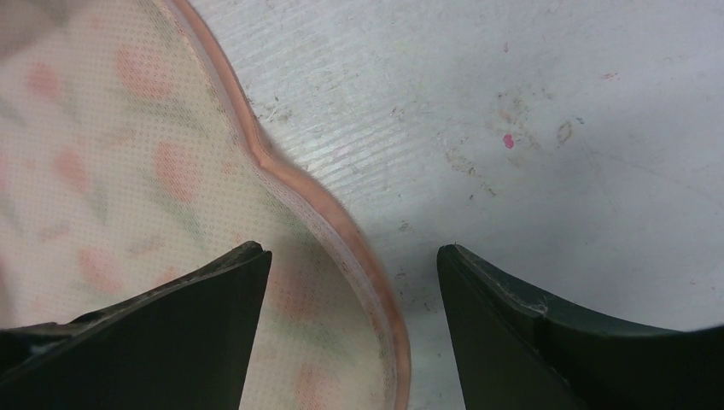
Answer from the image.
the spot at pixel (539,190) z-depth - 0.14 metres
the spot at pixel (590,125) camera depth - 0.14 metres
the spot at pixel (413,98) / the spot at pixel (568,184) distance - 0.07 metres
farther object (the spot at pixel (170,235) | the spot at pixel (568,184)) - the spot at pixel (170,235)
